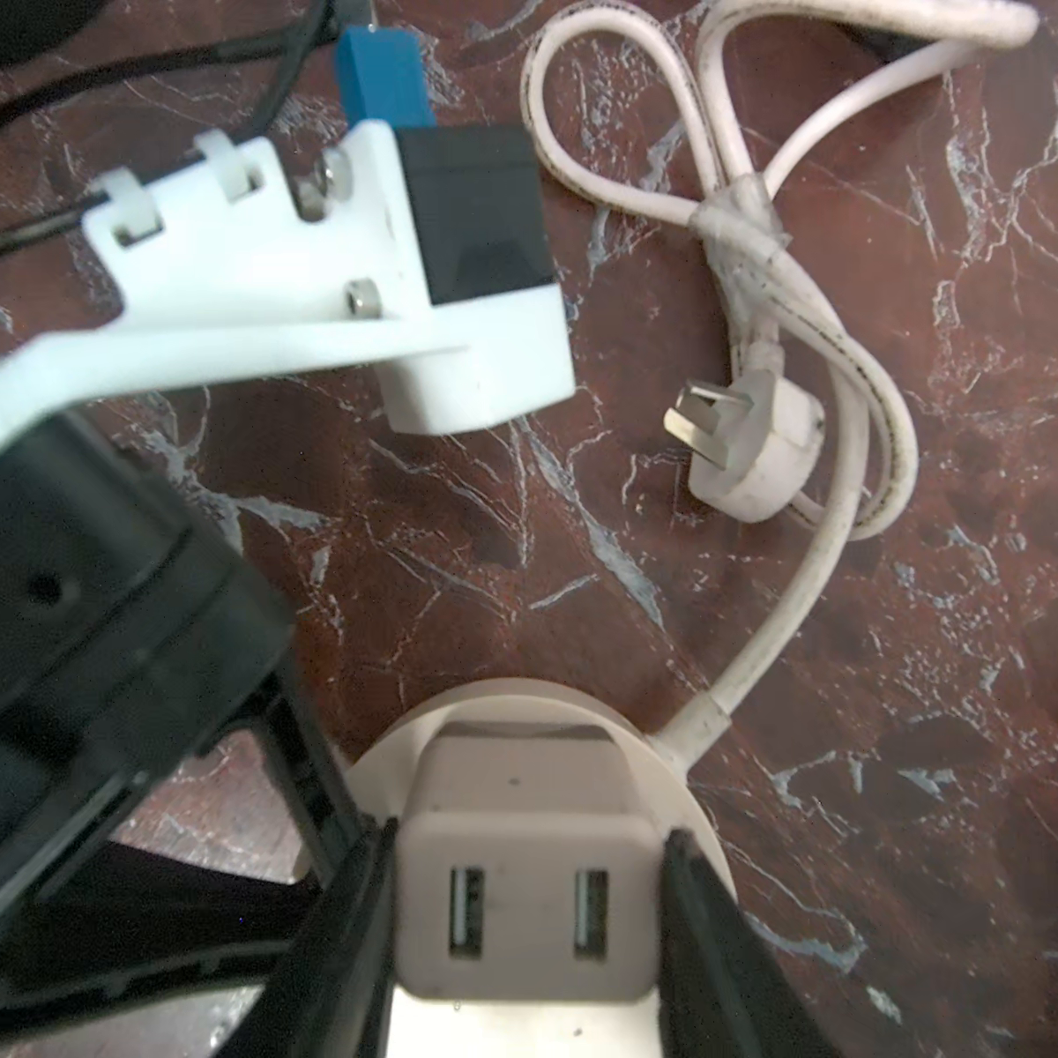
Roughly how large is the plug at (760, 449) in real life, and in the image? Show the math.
Physical span ≈ 4.4 cm
Opposite edges: (677, 399), (809, 478)
Apparent span = √((809 − 677)² + (478 − 399)²) = 154 px
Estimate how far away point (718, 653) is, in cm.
17.4
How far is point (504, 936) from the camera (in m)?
0.084
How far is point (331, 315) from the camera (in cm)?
9.8
